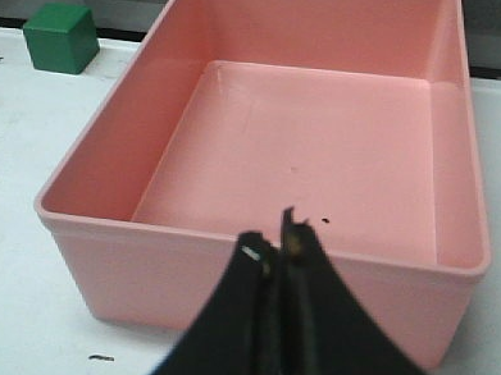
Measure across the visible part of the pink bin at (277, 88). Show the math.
True size ≈ 23.6 cm
Opposite edges: (90, 123), (481, 180)
Size in pixels = √((481 - 90)² + (180 - 123)²) = 395 px
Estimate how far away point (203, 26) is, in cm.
59.2
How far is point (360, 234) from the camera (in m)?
0.45
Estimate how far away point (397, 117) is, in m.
0.55
